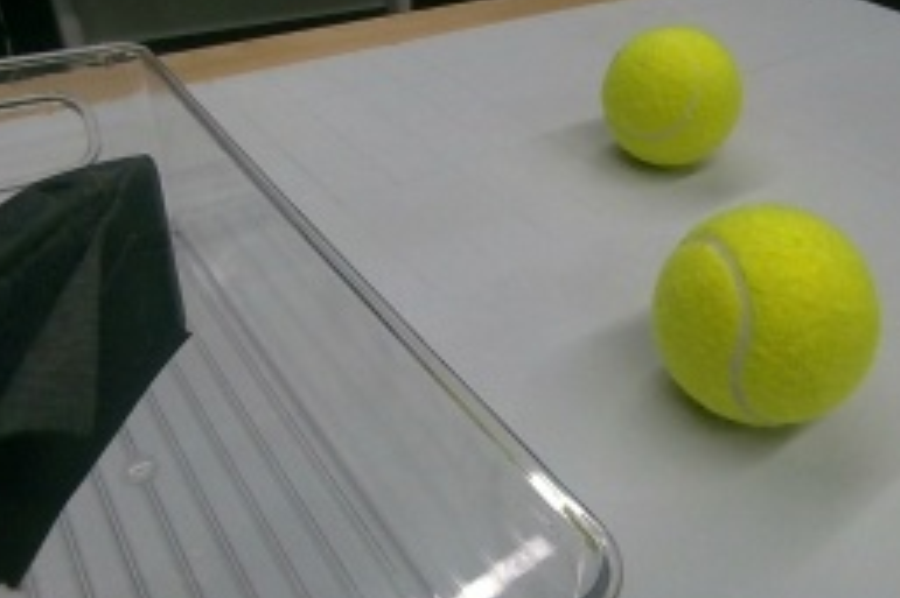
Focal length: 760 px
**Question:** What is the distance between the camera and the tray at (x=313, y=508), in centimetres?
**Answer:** 20.1 centimetres

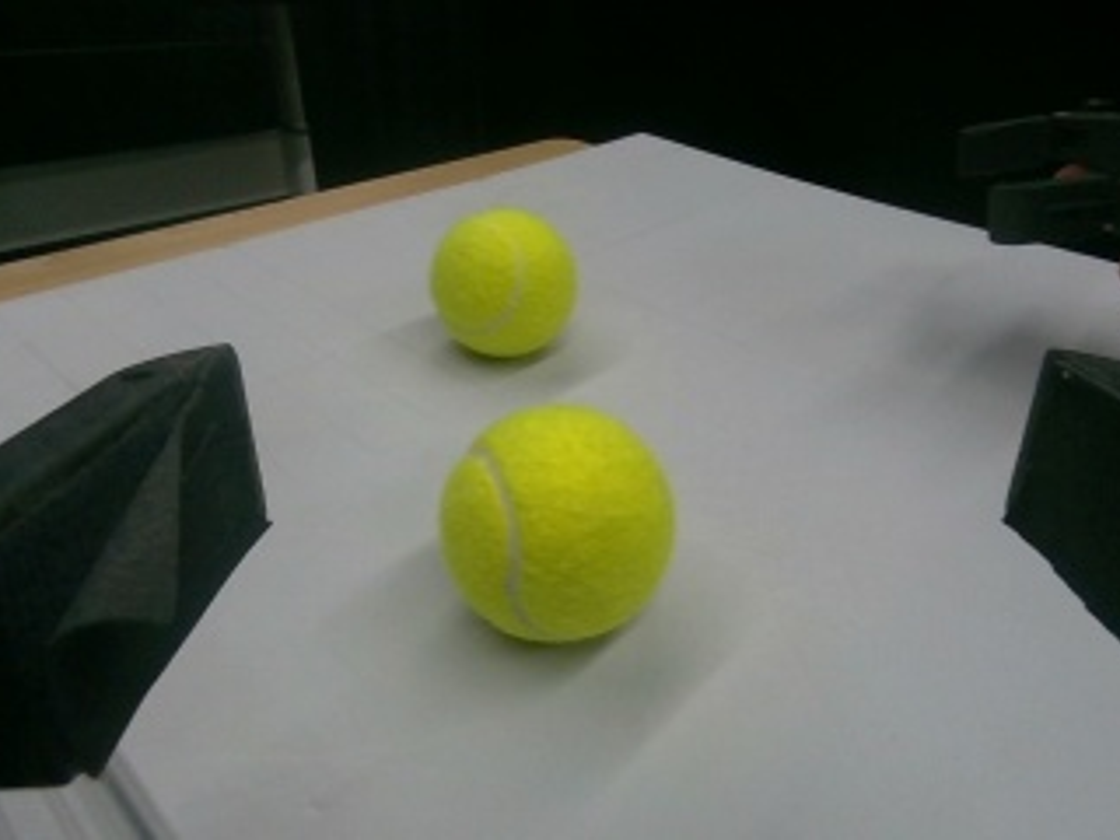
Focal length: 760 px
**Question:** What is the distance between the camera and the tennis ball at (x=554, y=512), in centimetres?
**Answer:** 18.9 centimetres

